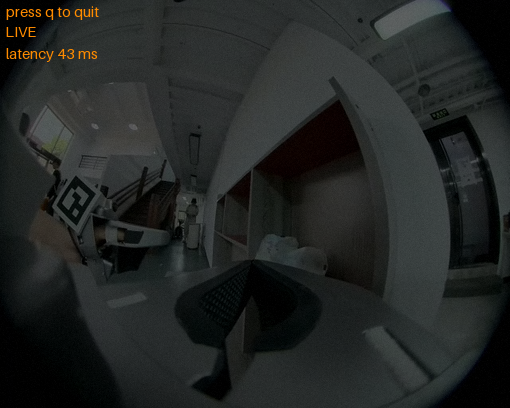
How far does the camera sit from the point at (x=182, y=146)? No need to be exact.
2.5 m

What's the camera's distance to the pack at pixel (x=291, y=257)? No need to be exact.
0.2 m

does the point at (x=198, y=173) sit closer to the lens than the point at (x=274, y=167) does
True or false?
false

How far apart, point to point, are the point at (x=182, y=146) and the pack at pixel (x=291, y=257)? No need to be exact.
3.3 m

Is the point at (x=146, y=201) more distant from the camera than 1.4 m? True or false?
true

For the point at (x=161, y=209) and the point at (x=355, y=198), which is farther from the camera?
the point at (x=161, y=209)

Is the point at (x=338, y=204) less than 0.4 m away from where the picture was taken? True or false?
true

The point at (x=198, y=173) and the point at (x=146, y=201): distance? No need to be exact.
2.2 m

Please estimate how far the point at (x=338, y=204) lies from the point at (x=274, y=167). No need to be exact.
0.2 m

